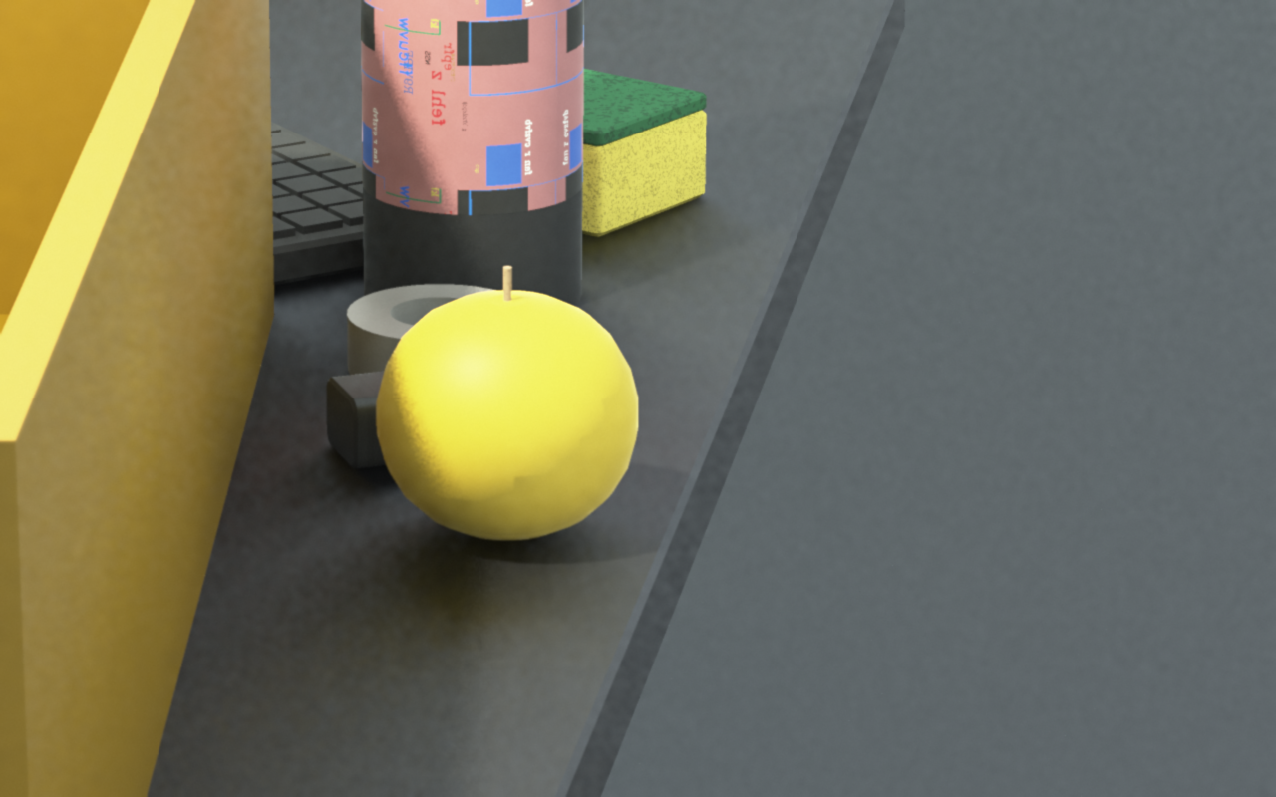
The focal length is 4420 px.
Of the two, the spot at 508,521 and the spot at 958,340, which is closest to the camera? The spot at 508,521.
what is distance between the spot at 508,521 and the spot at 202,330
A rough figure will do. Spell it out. Eleven centimetres.
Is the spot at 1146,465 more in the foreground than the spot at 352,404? No.
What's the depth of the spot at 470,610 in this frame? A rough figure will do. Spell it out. One hundred twenty-six centimetres.
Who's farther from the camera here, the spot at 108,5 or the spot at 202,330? The spot at 108,5.
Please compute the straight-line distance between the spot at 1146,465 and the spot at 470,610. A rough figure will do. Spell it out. Two hundred sixty-eight centimetres.
